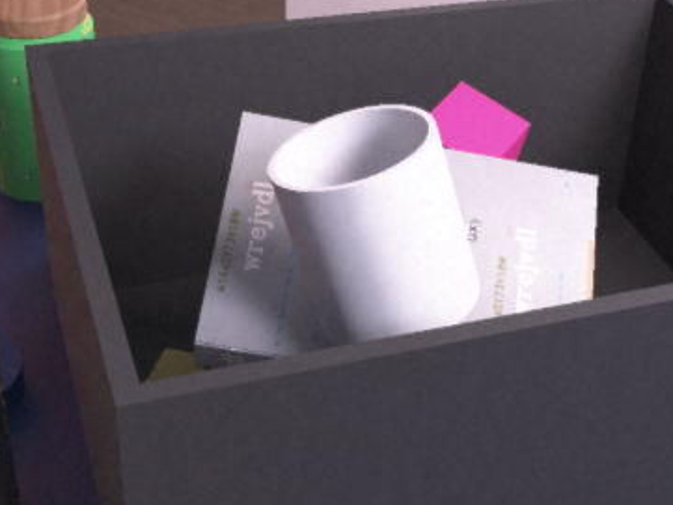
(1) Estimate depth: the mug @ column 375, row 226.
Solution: Approx. 52.9cm.
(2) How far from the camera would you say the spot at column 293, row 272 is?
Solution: Approx. 62.0cm.
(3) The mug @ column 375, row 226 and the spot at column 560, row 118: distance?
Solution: Approx. 33.4cm.
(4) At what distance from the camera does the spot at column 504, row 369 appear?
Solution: Approx. 51.9cm.
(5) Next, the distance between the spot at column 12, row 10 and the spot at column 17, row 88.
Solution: Approx. 5.0cm.
